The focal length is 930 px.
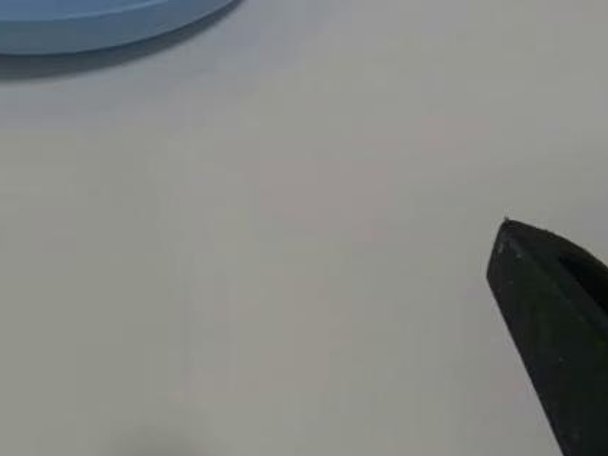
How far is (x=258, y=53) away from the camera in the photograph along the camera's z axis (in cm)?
31.8

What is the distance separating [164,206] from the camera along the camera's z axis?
0.258 metres

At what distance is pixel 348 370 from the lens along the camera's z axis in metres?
0.225

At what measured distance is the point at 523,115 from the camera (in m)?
0.305

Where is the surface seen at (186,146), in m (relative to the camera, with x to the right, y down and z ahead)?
(-0.036, -0.024, 0.279)

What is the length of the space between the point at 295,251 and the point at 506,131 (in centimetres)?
8.5

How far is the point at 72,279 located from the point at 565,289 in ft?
0.485

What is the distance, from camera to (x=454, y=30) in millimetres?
338

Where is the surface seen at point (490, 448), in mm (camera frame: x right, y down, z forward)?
(39, 48, 214)

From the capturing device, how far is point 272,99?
30.0 cm

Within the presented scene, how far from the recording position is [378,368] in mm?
226

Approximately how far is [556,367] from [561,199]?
168mm

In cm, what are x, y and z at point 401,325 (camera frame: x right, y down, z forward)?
(2.2, 2.4, 23.7)

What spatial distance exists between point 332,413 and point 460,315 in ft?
0.149

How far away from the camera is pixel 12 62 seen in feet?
0.990

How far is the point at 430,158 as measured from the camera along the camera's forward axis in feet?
0.936
